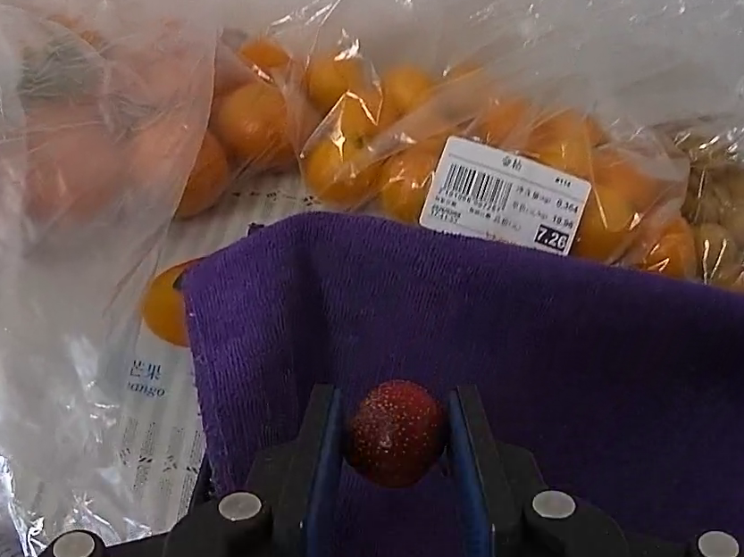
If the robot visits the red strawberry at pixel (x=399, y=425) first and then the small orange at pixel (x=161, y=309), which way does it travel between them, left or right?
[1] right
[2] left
2
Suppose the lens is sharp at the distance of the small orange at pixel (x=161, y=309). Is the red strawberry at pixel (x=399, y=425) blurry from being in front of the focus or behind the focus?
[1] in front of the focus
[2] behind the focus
1
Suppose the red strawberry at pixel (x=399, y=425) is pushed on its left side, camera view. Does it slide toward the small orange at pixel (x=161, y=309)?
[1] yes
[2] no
2
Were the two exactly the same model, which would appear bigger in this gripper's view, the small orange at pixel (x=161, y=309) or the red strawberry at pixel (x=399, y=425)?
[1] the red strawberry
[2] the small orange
1
